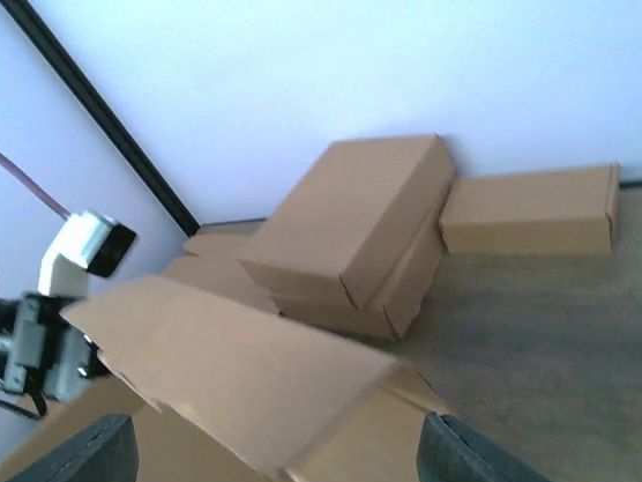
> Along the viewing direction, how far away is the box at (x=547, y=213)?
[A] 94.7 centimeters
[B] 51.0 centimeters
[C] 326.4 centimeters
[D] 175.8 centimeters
B
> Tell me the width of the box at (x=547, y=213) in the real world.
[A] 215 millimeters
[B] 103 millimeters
B
